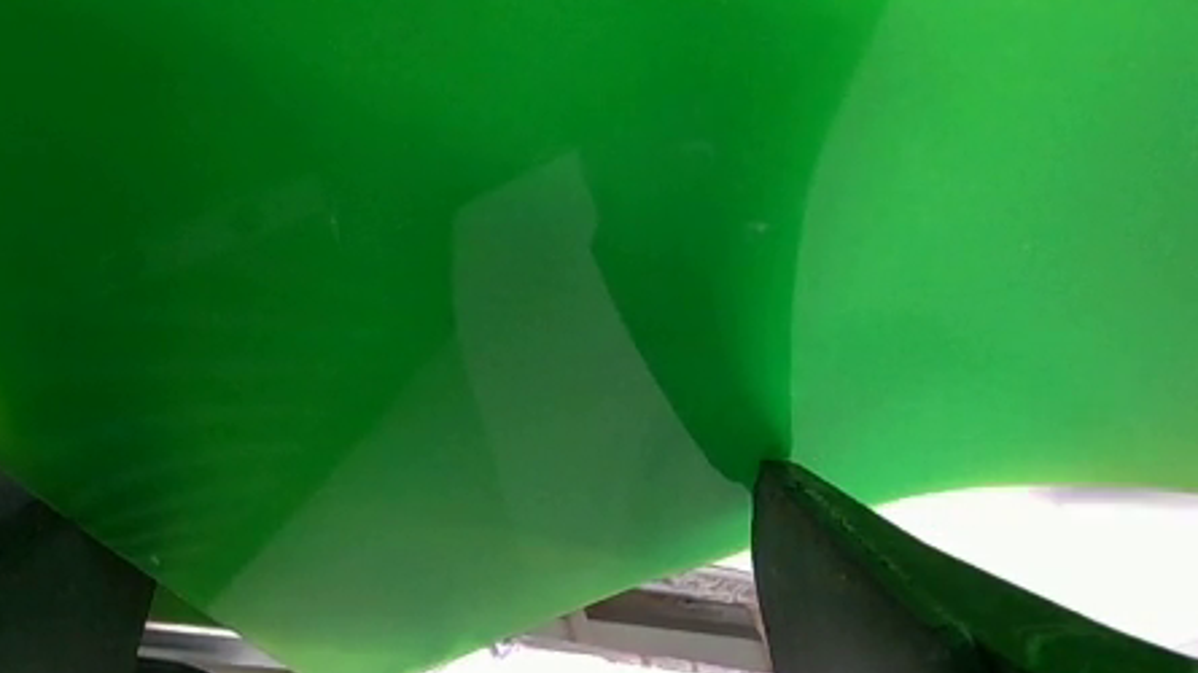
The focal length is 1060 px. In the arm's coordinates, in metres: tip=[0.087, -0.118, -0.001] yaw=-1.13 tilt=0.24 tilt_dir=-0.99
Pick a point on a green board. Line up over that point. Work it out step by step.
Green board: at (383, 144)
Spot straight below the gripper: (453, 481)
Error right in the image: about -0.006 m
Error up in the image: about 0.067 m
Image right, in the arm's axes = (cos(yaw), sin(yaw)) = (cos(-1.13), sin(-1.13)) = (0.427, -0.904)
Image up, in the arm's axes = (-sin(yaw), cos(yaw)) = (0.904, 0.427)
Move = error right * image right + error up * image up = -0.006 * (0.427, -0.904) + 0.067 * (0.904, 0.427) = (0.058, 0.034) m
New position = tip + move = (0.087, -0.118) + (0.058, 0.034) = (0.145, -0.084) m
Distance to move = sqrt(0.058^2 + 0.034^2) = 0.067 m
Lined up already (within 0.02 m)? 0.067 >= 0.02, so no
